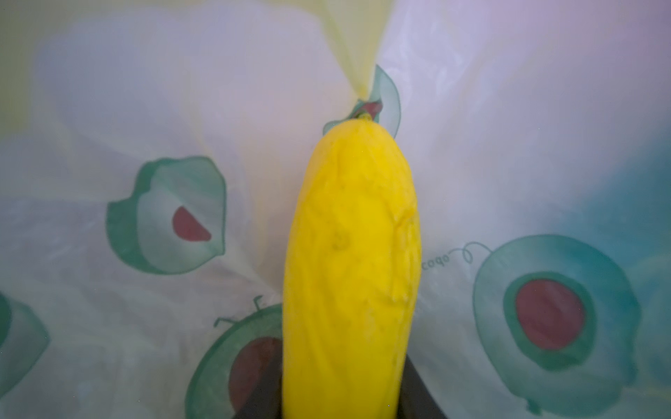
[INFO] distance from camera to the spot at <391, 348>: 6.3 cm
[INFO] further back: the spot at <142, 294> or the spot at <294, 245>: the spot at <142, 294>
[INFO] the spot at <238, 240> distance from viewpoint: 11.7 cm
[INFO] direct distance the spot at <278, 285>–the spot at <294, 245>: 4.6 cm
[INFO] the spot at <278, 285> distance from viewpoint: 11.1 cm
